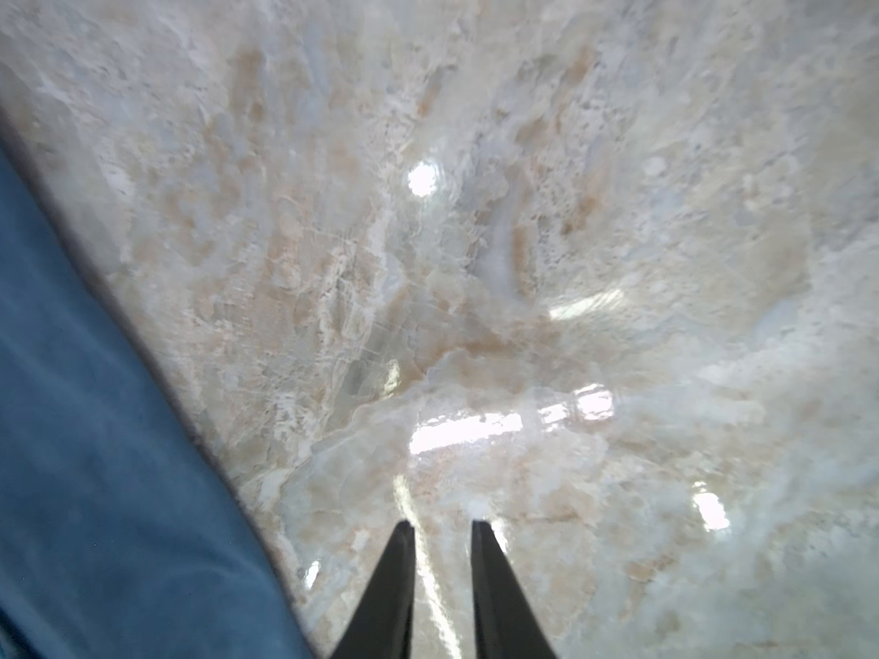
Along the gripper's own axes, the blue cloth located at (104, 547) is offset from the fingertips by 14.7 cm left, 5.7 cm down and 3.6 cm forward.
